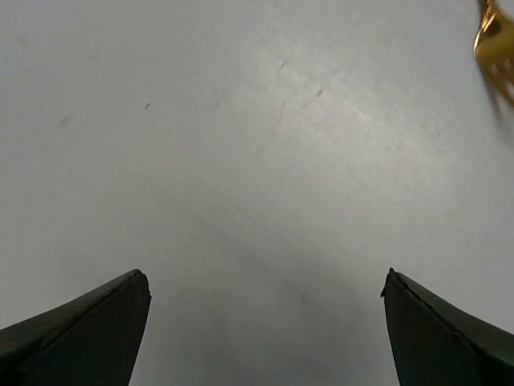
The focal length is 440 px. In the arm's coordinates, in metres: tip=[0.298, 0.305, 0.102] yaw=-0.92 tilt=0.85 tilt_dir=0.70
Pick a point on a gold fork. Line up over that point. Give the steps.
Gold fork: pixel (510, 63)
Going straight down, the gripper lands at: (282, 257)
Offset right in the image ~ 0.115 m
Offset up in the image ~ 0.100 m
Image right, in the arm's axes = (cos(yaw), sin(yaw)) = (cos(-0.92), sin(-0.92)) = (0.606, -0.796)
Image up, in the arm's axes = (-sin(yaw), cos(yaw)) = (0.796, 0.606)
Move = offset right * image right + offset up * image up = 0.115 * (0.606, -0.796) + 0.100 * (0.796, 0.606) = (0.149, -0.031) m
Goal = tip + move = (0.298, 0.305) + (0.149, -0.031) = (0.447, 0.274) m
Distance to move = sqrt(0.149**2 + (-0.031)**2) = 0.152 m
Lined up before moving (within 0.02 m)? 0.152 >= 0.02, so no
